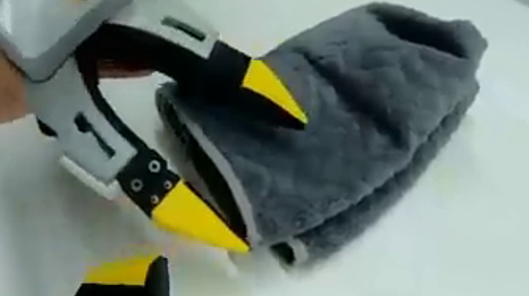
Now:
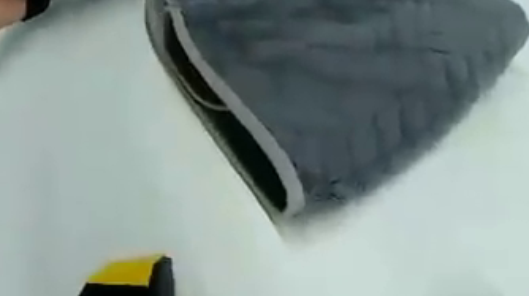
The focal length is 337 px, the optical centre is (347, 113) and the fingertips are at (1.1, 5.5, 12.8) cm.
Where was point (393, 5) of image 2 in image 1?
[358, 69]
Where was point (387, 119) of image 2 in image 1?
[356, 172]
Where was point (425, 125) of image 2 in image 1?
[393, 175]
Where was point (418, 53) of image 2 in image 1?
[384, 107]
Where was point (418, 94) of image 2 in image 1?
[386, 145]
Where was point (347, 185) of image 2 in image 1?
[323, 238]
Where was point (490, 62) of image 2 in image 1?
[449, 113]
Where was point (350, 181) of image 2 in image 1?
[326, 233]
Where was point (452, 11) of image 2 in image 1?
[411, 71]
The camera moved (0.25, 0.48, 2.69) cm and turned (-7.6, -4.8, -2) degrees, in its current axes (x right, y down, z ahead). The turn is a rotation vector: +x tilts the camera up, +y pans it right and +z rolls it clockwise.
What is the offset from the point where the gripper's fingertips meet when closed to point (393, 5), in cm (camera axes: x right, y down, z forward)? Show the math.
Match in image 1: (358, 69)
Lens distortion: too large to triangulate
Estimated depth ≈ 22.7 cm
Right of the camera ≈ 3.2 cm
Down from the camera ≈ -7.6 cm
Offset = (right, down, depth) - fingertips = (3.2, -7.6, 22.7) - (1.1, 5.5, 12.8) = (2.1, -13.1, 9.9) cm
Between the fingers? no
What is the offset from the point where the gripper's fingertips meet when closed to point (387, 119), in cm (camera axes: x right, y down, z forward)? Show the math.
Match in image 1: (356, 172)
Lens distortion: small
With the camera's turn undone = (356, 172) rotated by (7.6, 4.8, 2) degrees = (383, 128)
Parallax in y = 128 - 119 = 9 px, too small to triangulate
Estimated depth ≈ 17.6 cm
Right of the camera = (x - centre x) * depth / focal length = (387 - 347) * 17.6 / 337 = 2.1 cm
Down from the camera = (y - centre y) * depth / focal length = (119 - 113) * 17.6 / 337 = 0.3 cm
Offset = (right, down, depth) - fingertips = (2.1, 0.3, 17.6) - (1.1, 5.5, 12.8) = (1.0, -5.2, 4.8) cm
Between the fingers? no
